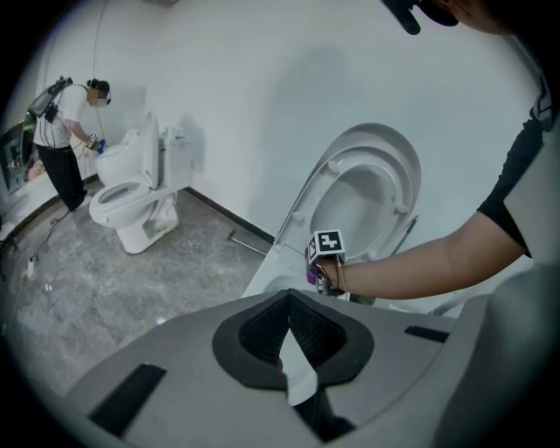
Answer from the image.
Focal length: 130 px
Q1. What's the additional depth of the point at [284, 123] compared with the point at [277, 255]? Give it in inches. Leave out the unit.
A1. 6.6

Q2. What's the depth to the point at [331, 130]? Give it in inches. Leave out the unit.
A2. 23.5

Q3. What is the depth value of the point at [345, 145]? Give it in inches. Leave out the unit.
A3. 14.2

